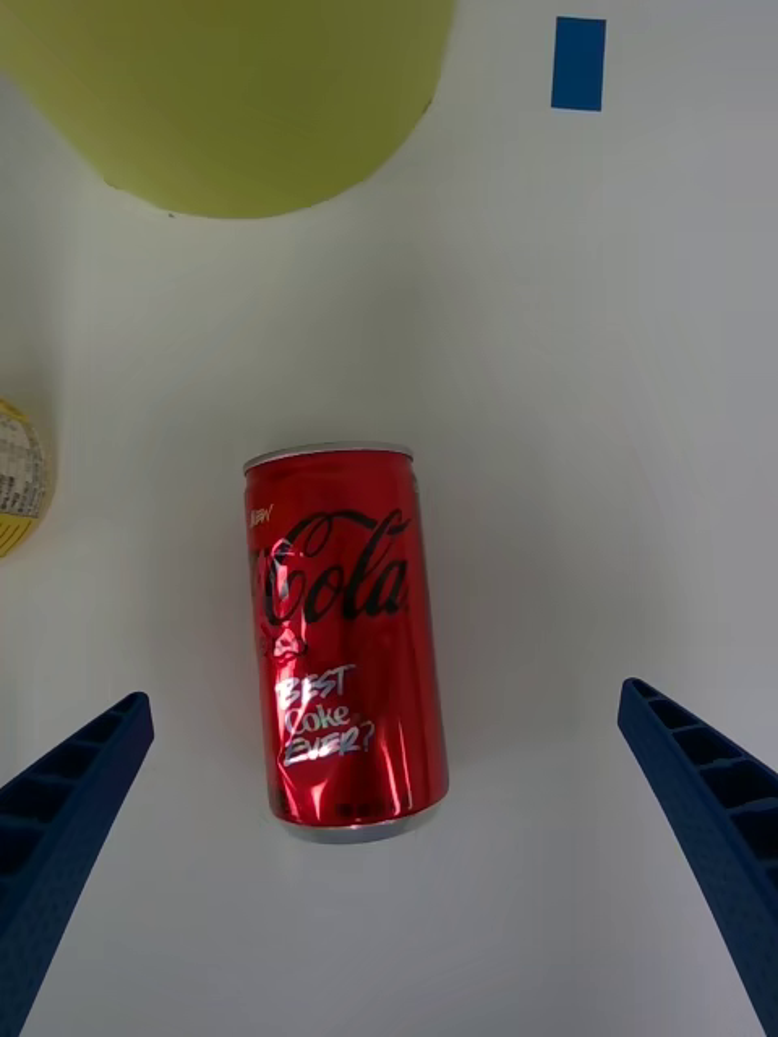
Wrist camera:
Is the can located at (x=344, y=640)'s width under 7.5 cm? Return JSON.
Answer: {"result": true}
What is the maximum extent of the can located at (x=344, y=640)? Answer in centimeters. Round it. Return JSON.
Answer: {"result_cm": 10}
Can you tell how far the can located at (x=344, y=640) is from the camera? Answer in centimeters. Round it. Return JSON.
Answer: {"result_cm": 16}
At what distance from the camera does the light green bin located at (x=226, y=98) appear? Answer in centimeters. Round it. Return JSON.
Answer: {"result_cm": 17}
